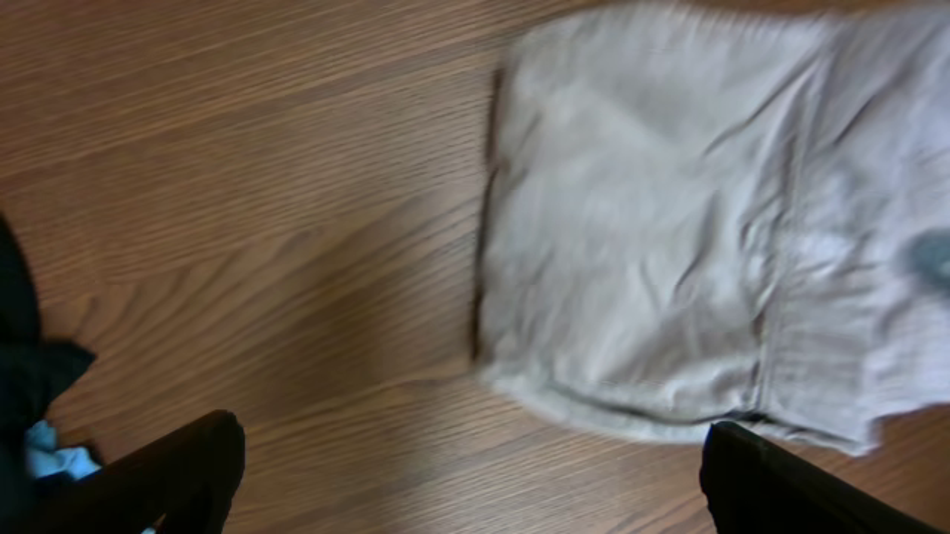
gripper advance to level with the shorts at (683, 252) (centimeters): 27
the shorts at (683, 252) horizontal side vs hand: right
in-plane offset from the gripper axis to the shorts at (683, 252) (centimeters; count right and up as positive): 16, -8
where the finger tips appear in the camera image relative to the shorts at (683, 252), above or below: below
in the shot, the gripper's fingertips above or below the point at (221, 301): below
